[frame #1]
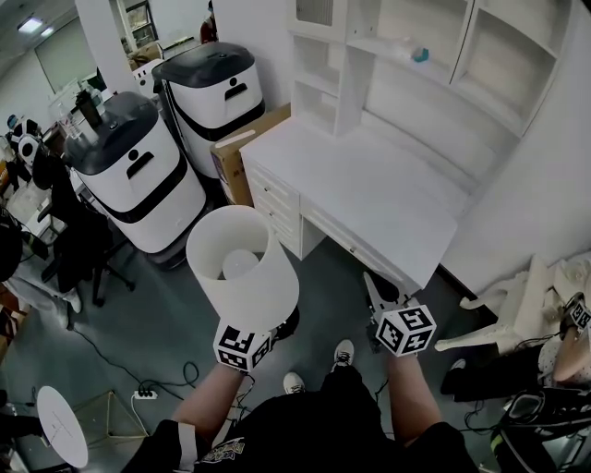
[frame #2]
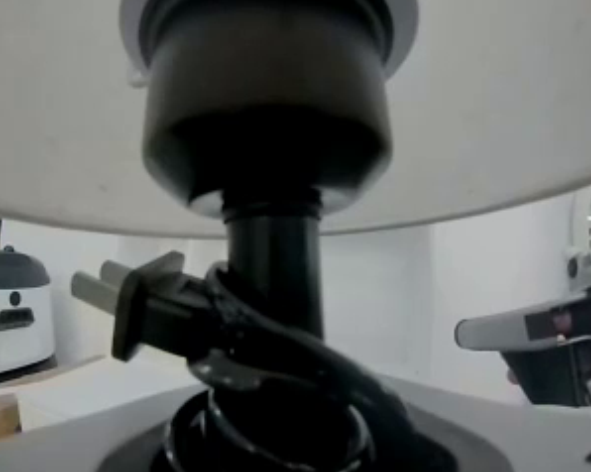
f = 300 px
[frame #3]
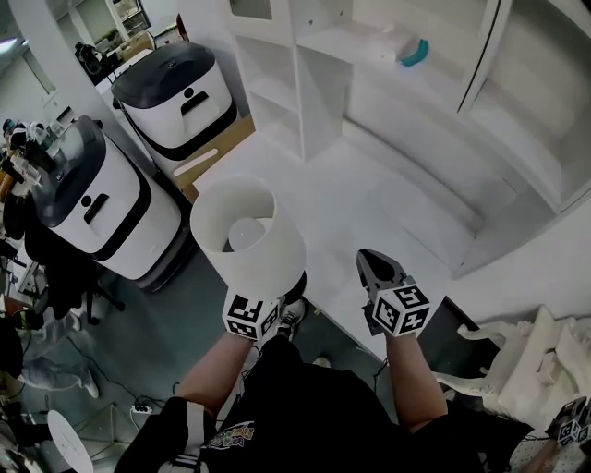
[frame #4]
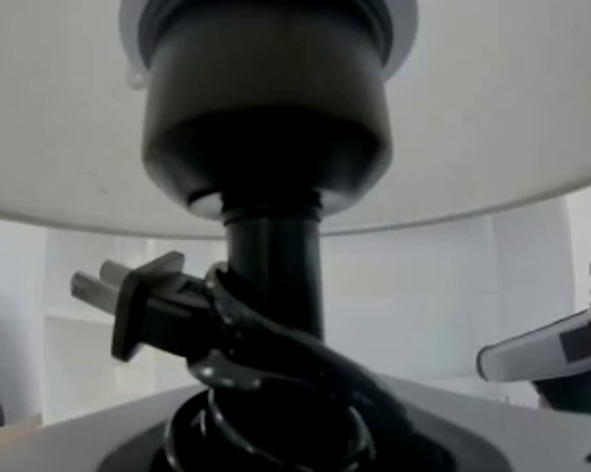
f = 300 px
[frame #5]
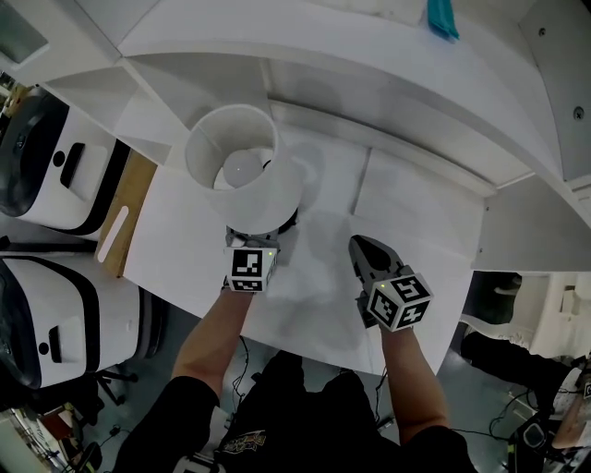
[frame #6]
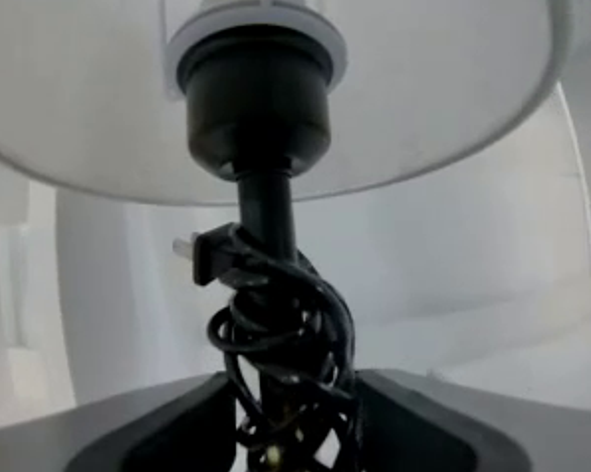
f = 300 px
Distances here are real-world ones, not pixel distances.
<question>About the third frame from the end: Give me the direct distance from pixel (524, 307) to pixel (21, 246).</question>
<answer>Roughly 139.4 cm</answer>
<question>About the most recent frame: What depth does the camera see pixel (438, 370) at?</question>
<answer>Roughly 35.6 cm</answer>
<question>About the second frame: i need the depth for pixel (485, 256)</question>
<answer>Roughly 103.4 cm</answer>
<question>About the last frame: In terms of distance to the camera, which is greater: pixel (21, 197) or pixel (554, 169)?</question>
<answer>Pixel (554, 169)</answer>
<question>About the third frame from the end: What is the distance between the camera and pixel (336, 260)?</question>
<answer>Roughly 69.3 cm</answer>
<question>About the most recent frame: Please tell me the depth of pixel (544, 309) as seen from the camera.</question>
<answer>Roughly 38.5 cm</answer>
